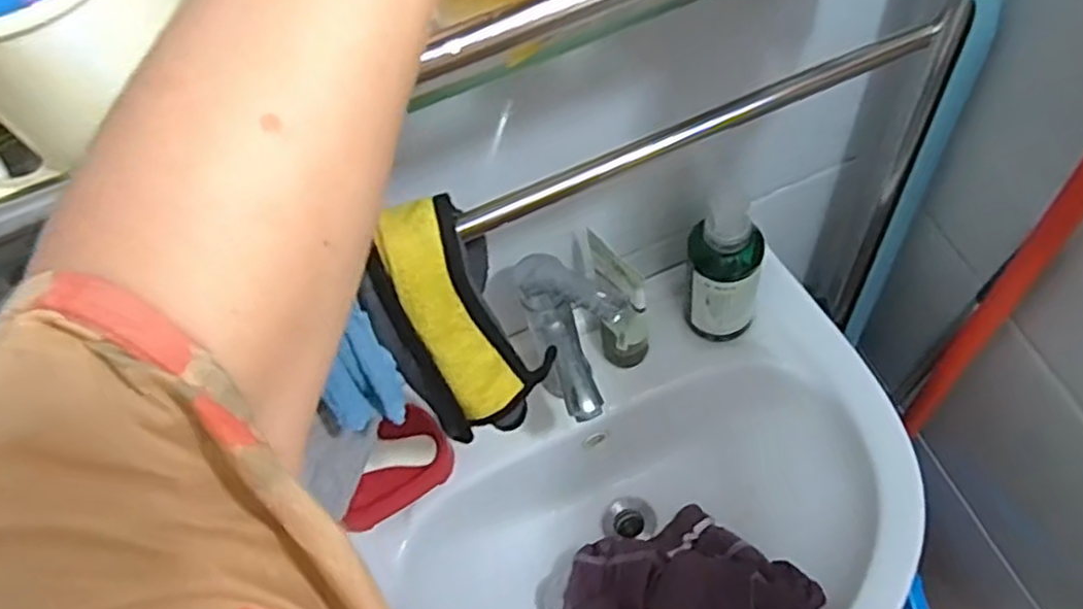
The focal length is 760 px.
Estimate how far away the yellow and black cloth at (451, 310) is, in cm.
46.6
